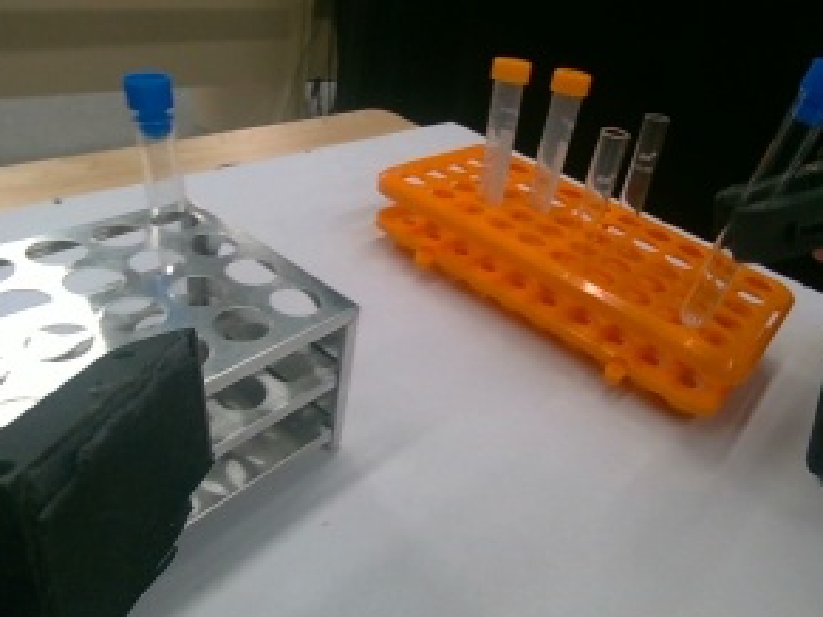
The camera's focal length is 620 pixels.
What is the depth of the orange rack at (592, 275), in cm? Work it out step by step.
Actual size ≈ 24.2 cm
Edges: (386, 171), (757, 364)
Size in pixels = √((757 − 386)² + (364 − 171)²) = 418 px
Distance from the camera = focal length × actual size / size in pixels = 620 × 24.2 / 418 = 35.9 cm
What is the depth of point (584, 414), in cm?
31.8
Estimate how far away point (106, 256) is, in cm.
21.8
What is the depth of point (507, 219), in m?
0.368
